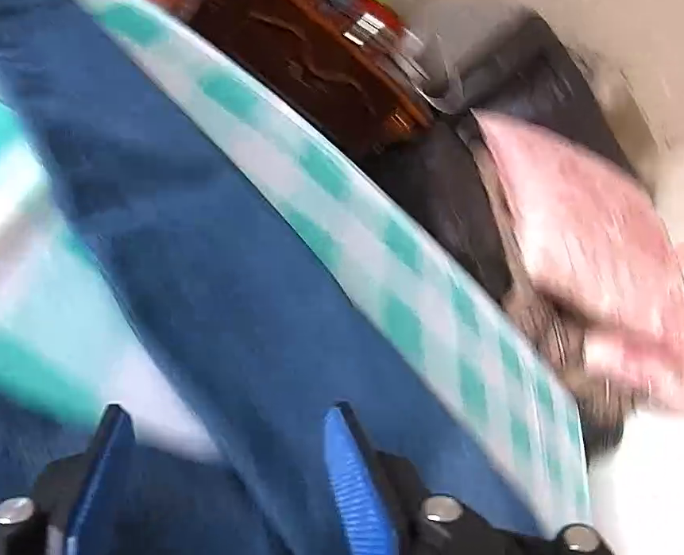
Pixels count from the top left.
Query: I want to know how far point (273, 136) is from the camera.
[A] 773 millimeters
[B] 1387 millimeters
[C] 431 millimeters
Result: [C] 431 millimeters
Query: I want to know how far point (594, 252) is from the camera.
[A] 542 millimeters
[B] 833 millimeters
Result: [B] 833 millimeters
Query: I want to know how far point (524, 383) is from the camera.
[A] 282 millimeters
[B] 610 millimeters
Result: [B] 610 millimeters
